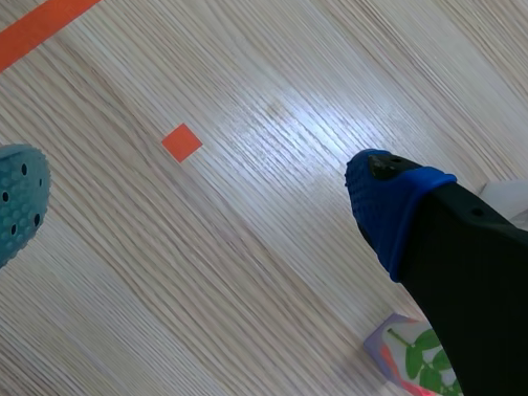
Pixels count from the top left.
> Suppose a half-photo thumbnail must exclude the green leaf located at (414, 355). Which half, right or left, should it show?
Left.
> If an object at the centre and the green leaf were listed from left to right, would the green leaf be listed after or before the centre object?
After.
